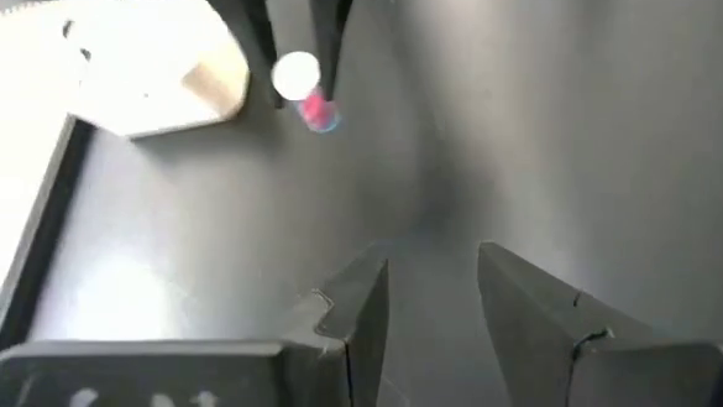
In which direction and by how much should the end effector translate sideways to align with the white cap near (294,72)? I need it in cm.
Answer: left: 6.8 cm
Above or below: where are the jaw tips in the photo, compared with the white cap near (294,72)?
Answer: below
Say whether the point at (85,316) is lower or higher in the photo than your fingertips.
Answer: lower
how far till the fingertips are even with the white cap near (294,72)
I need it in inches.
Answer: about 5.2 in
